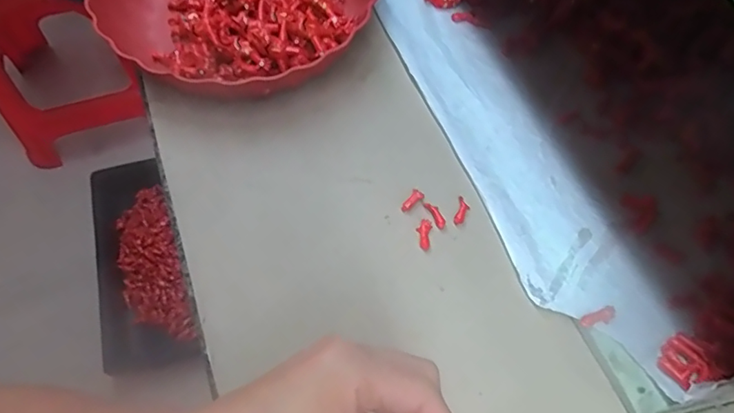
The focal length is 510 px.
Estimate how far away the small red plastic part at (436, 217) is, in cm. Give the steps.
Opposite edges: (425, 202), (442, 229)
Real size ~ 2.4 cm
Apparent size = sqrt((442 - 425)**2 + (229 - 202)**2) = 32 px
Distance from the camera = focal length * real size / apparent size = 510 * 2.4 / 32 = 38.2 cm
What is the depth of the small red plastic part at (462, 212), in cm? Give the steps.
Opposite edges: (462, 196), (456, 225)
Real size ~ 2.3 cm
Apparent size = sqrt((462 - 456)**2 + (225 - 196)**2) = 30 px
Distance from the camera = focal length * real size / apparent size = 510 * 2.3 / 30 = 39.1 cm
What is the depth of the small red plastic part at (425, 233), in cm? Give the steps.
Opposite edges: (426, 219), (422, 250)
Real size ~ 2.4 cm
Apparent size = sqrt((426 - 422)**2 + (250 - 219)**2) = 31 px
Distance from the camera = focal length * real size / apparent size = 510 * 2.4 / 31 = 39.5 cm
